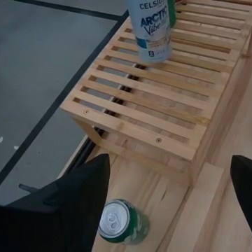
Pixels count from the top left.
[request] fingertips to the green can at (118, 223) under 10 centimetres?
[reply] No
